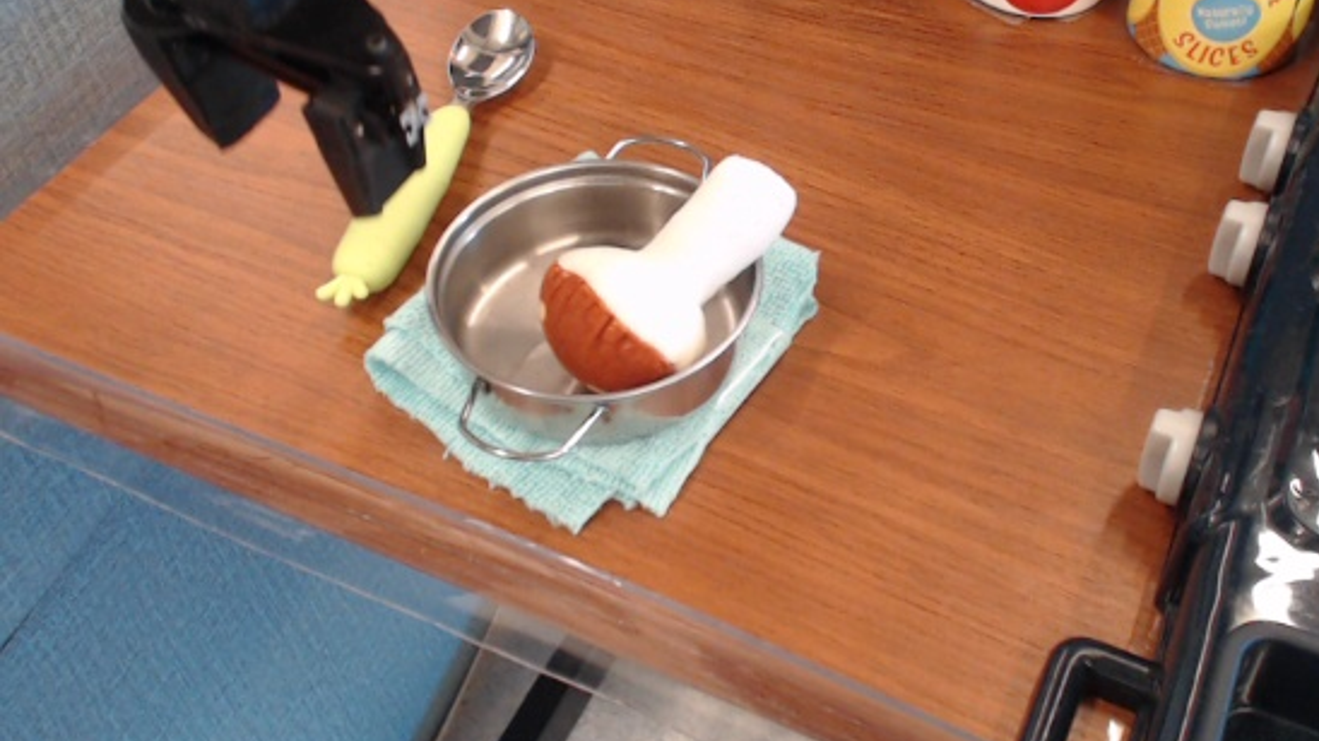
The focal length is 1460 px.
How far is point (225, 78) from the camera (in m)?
0.43
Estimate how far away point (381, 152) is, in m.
0.41
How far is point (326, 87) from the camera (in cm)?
38.4
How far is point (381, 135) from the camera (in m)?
0.39
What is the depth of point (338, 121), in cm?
37.4
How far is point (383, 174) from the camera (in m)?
0.41
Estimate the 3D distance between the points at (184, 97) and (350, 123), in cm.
7.5
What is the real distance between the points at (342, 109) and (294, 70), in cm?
2.5
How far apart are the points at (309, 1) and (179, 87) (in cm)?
6.4
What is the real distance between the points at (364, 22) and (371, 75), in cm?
1.4
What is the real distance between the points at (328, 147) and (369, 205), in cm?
2.4
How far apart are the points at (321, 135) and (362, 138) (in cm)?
1.2
